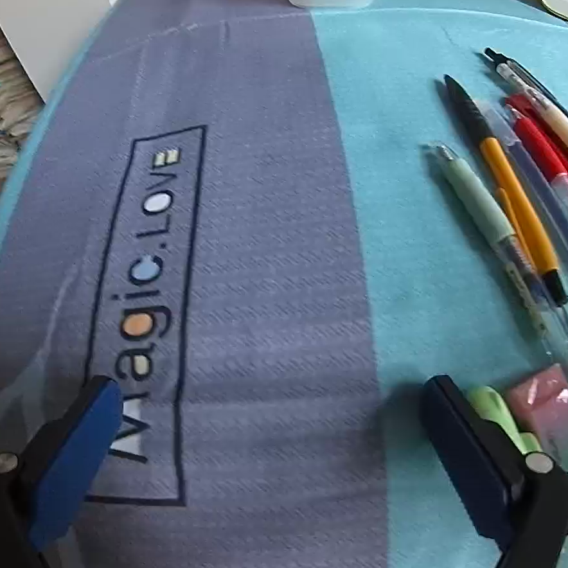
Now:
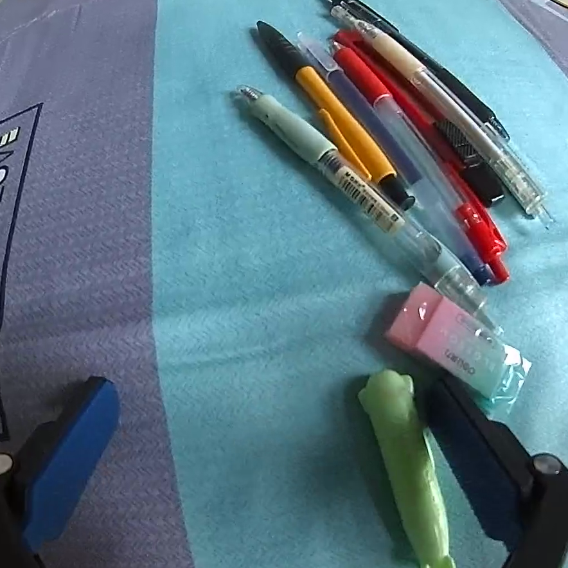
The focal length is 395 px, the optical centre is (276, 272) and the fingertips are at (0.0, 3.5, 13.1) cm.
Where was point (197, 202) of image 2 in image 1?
[412, 265]
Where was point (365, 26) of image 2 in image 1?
[534, 94]
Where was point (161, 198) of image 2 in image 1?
[374, 257]
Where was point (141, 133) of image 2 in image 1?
[338, 181]
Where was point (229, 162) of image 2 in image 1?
[437, 226]
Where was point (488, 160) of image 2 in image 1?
out of view
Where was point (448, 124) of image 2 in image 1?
out of view
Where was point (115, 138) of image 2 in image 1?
[307, 181]
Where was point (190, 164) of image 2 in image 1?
[398, 222]
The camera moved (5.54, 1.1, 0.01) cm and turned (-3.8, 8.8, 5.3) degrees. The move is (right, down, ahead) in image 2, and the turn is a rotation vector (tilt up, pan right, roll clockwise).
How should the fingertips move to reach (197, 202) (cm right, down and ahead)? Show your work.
In image 1: (412, 265)
Lens distortion: small
Corrected for the turn = (412, 265) rotated by (3.8, -8.8, -5.3) degrees = (345, 230)
Shift in x = 345 - 197 = 148 px
Pixels from centre = 345 - 276 = 69 px
Depth = (focal length * move right - pixels from centre * move ahead) / shift = (395 * 5.54 - 69 * 0.01) / 148 = (2188.3 - 0.69) / 148 = 2187.61 / 148 = 14.8 cm
Right of the camera = (x - centre x) * depth / focal length = (197 - 276) * 14.8 / 395 = -3.0 cm
Down from the camera = (y - centre y) * depth / focal length = (202 - 272) * 14.8 / 395 = -2.6 cm
Offset = (right, down, depth) - fingertips = (-3.0, -2.6, 14.8) - (0.0, 3.5, 13.1) = (-3.0, -6.1, 1.7) cm
Between the fingers? no
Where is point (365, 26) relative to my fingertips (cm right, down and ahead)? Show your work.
In image 1: (534, 94)
Lens distortion: too large to triangulate
Estimated depth ~ 17.1 cm
Right of the camera ~ 4.6 cm
Down from the camera ~ -12.7 cm
Offset = (right, down, depth) - fingertips = (4.6, -12.7, 17.1) - (0.0, 3.5, 13.1) = (4.6, -16.2, 4.0) cm
Between the fingers? no
